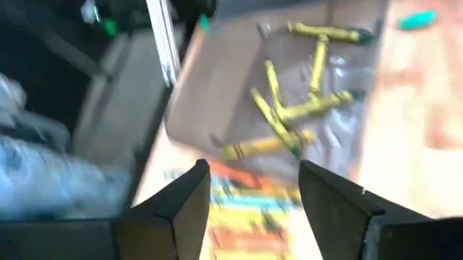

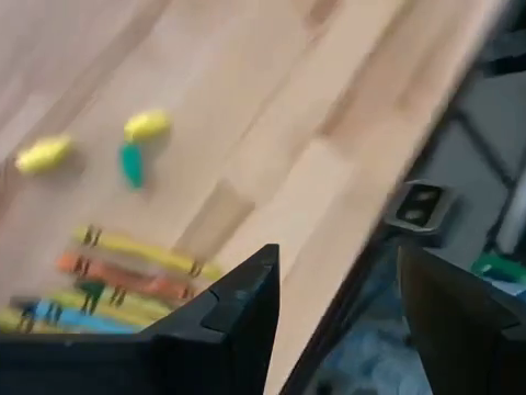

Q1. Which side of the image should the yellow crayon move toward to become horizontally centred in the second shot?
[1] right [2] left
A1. 1

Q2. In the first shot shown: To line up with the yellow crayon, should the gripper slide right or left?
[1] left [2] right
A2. 2

